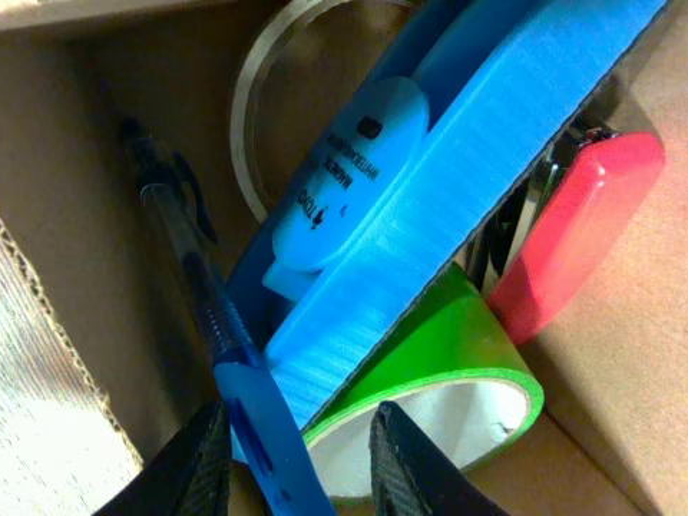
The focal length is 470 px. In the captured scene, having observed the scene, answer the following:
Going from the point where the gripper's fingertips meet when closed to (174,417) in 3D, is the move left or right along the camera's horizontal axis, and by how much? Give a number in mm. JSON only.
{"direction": "left", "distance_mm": 30}

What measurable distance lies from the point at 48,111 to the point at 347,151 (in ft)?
0.21

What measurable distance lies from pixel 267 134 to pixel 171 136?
32 mm

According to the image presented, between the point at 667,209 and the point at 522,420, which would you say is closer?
the point at 667,209

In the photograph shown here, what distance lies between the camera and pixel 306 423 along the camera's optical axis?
0.11m

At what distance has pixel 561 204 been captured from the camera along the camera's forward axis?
0.13 meters

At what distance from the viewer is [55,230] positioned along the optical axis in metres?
0.07

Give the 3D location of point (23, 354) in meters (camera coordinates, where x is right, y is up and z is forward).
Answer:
(-0.125, -0.038, 0.171)

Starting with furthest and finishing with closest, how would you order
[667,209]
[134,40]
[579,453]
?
[579,453] → [134,40] → [667,209]

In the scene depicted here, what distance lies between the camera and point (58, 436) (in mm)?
191

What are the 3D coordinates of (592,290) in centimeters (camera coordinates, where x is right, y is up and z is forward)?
(7.8, -1.0, 15.2)

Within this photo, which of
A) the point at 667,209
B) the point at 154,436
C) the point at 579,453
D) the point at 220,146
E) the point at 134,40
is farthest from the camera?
the point at 579,453

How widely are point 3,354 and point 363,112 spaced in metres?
0.17

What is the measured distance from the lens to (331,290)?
0.322 feet

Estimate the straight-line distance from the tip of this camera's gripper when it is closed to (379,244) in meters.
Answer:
0.04

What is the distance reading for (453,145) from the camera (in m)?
0.09

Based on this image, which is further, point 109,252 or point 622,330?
point 622,330

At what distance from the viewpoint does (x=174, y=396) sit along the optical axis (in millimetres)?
106

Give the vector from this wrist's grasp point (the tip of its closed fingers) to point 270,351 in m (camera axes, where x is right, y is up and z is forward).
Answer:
(-0.008, 0.013, 0.006)

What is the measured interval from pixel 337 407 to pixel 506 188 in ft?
0.23

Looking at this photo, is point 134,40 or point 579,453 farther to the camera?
point 579,453

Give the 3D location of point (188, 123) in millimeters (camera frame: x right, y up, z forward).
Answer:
(-52, 44, 151)

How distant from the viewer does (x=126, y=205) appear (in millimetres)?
119

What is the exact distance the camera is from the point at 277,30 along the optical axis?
126mm

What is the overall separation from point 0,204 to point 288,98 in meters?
0.11

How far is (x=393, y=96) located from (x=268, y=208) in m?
0.06

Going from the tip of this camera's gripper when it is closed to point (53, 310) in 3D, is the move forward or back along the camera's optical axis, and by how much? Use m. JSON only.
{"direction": "back", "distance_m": 0.030}
